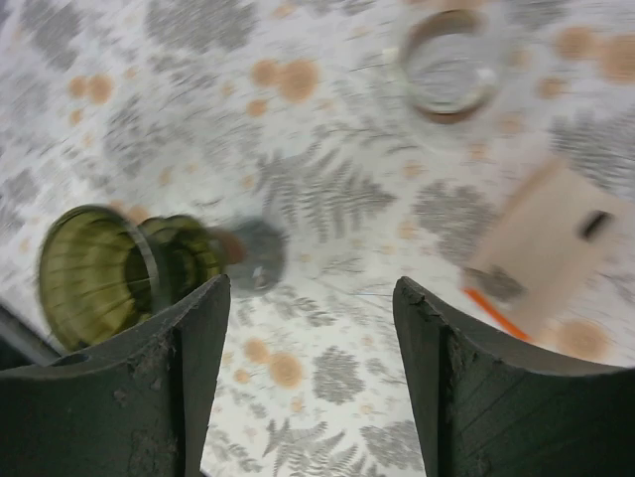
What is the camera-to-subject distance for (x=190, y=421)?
0.334 feet

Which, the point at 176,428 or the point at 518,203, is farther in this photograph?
the point at 518,203

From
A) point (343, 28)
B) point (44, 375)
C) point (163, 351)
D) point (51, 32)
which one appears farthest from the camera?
point (51, 32)

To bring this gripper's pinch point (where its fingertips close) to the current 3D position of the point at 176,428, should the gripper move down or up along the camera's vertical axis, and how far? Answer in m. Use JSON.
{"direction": "down", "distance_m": 0.027}

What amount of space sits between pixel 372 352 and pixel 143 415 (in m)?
0.347

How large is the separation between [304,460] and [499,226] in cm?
32.6

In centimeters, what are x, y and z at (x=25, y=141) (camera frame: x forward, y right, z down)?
(55.6, -42.0, -14.2)

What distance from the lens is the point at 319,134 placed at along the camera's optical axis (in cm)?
40.7

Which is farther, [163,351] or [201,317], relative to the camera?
[201,317]

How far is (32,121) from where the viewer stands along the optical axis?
1.803ft

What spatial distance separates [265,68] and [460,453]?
0.422m

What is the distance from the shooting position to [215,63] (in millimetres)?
444

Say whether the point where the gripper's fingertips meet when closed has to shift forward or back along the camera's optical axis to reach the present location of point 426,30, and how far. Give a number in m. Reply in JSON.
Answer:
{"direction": "forward", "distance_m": 0.115}

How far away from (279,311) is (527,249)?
25.6 cm

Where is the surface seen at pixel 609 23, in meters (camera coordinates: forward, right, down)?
(0.318, 0.242, -0.178)

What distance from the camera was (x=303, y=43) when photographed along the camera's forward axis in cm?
40.8

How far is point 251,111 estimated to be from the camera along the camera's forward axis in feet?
1.418

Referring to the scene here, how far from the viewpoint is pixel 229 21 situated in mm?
436

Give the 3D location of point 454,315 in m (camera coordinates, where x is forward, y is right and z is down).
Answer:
(0.103, 0.037, 0.020)

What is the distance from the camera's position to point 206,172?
455 millimetres

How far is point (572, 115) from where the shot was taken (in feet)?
1.082

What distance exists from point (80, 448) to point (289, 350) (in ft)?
1.257

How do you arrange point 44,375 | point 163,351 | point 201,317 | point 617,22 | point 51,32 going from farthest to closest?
point 51,32, point 617,22, point 201,317, point 163,351, point 44,375

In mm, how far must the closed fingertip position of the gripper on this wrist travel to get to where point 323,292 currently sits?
267

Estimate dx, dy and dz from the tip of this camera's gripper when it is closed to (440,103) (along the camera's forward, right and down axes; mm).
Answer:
(118, 88, -111)

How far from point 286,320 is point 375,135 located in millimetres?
218
